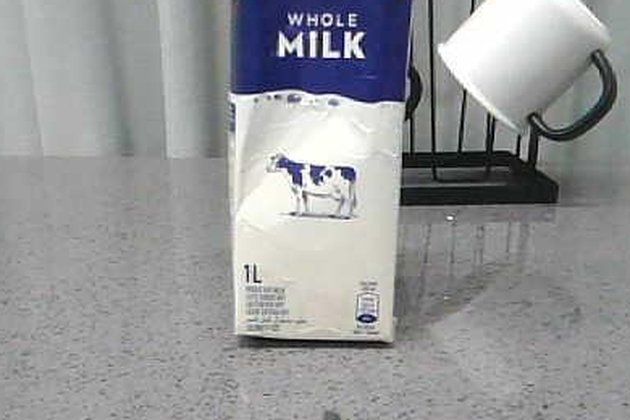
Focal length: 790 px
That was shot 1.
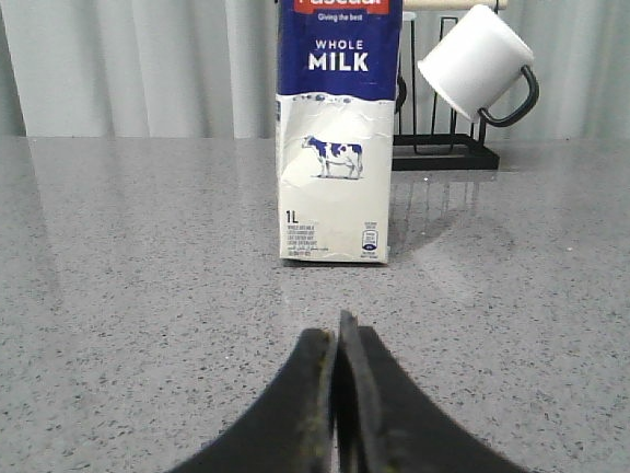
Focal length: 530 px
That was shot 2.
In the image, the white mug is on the right.
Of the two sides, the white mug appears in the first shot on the right.
